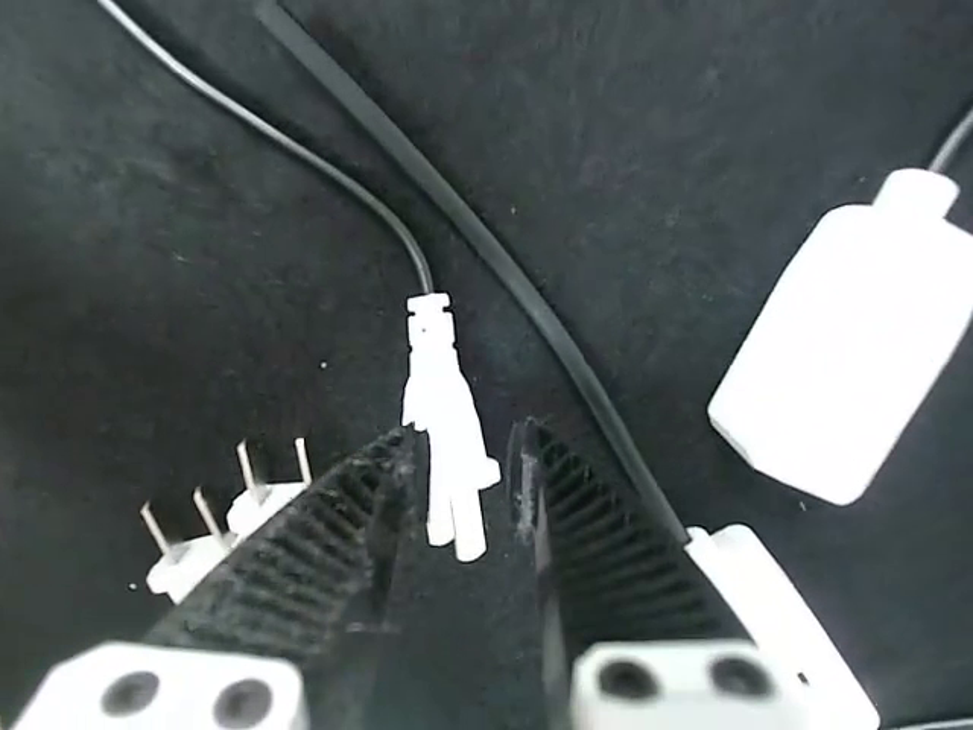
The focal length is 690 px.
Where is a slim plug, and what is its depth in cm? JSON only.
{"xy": [444, 402], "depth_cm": 12.6}
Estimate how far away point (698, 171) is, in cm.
13.2
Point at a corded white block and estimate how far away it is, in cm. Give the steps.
Location: (844, 367)
Edges: (770, 476), (948, 179)
Size in the image = sqrt((948 - 770)^2 + (476 - 179)^2) = 346 px
True size: about 5.9 cm
Depth = focal length * true size / size in the image = 690 * 5.9 / 346 = 11.8 cm
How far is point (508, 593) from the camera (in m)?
0.161
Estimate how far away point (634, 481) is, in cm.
14.9
